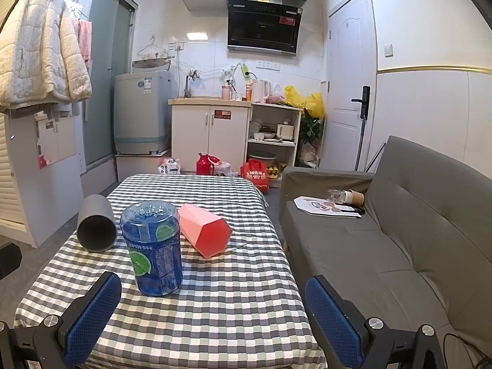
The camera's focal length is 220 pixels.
Is the width of the pink faceted cup above 10 cm?
[1] No
[2] Yes
[1] No
What's the span of the pink faceted cup along its longest direction?
[1] 11 cm
[2] 17 cm
[1] 11 cm
how far the pink faceted cup seen at (204, 229) from the grey sofa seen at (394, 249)
[1] 42 cm
[2] 181 cm
[3] 20 cm
[4] 87 cm
[4] 87 cm
Compute the depth of the grey sofa in camera coordinates.
[1] 70 cm
[2] 634 cm
[3] 304 cm
[4] 146 cm
[1] 70 cm
At what distance from the camera does the pink faceted cup appear?
[1] 32 cm
[2] 61 cm
[3] 115 cm
[1] 32 cm
